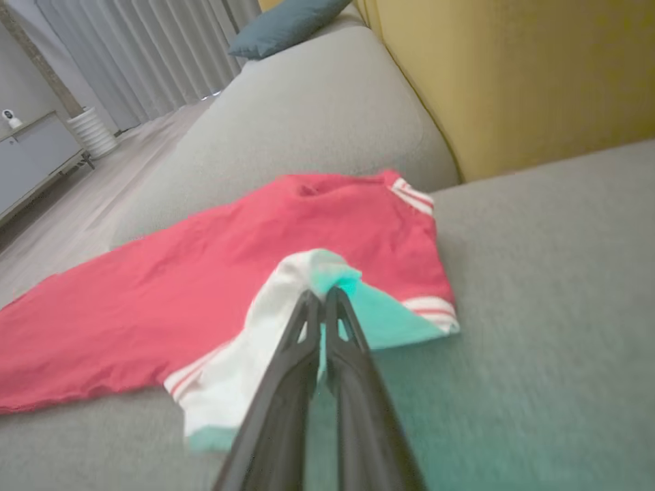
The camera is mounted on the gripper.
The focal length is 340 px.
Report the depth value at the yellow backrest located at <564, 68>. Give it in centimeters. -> Approximately 30.9 centimeters.
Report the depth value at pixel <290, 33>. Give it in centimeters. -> Approximately 135.0 centimeters.
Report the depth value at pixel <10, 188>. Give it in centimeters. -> Approximately 206.9 centimeters.
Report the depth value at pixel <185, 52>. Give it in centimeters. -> Approximately 329.3 centimeters.
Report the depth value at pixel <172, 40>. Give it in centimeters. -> Approximately 323.4 centimeters.
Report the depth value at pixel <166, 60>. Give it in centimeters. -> Approximately 333.3 centimeters.
